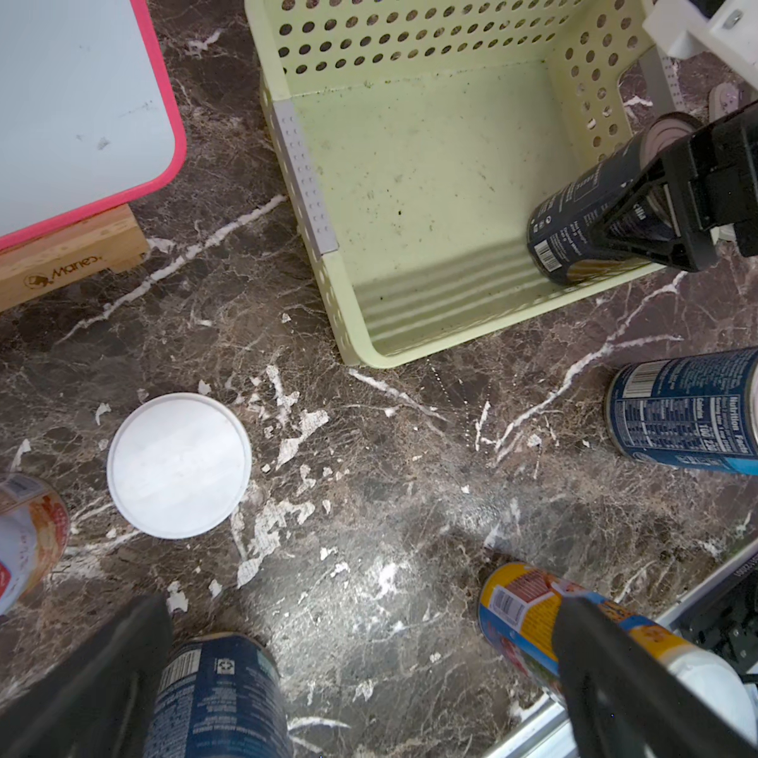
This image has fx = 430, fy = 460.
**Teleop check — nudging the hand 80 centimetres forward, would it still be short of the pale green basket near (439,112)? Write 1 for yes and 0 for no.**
0

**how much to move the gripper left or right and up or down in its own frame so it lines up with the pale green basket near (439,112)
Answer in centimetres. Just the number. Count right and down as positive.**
[+6.4, -11.3]

